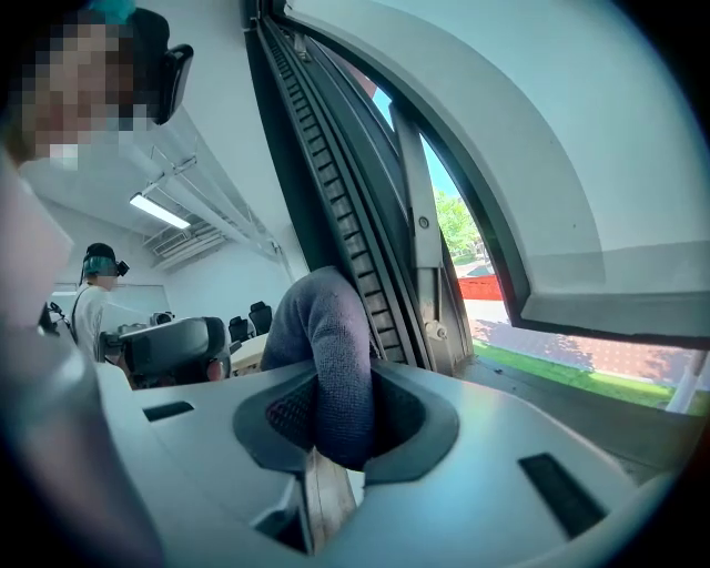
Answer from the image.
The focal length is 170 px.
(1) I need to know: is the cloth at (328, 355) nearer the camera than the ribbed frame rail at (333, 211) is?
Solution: Yes
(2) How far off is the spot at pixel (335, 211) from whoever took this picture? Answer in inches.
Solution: About 4.6 inches
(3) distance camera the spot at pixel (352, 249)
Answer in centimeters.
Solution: About 11.9 centimeters
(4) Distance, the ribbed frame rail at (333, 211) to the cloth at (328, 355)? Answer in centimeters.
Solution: About 9.6 centimeters
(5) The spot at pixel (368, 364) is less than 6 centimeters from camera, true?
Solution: No
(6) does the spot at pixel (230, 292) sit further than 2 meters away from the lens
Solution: Yes
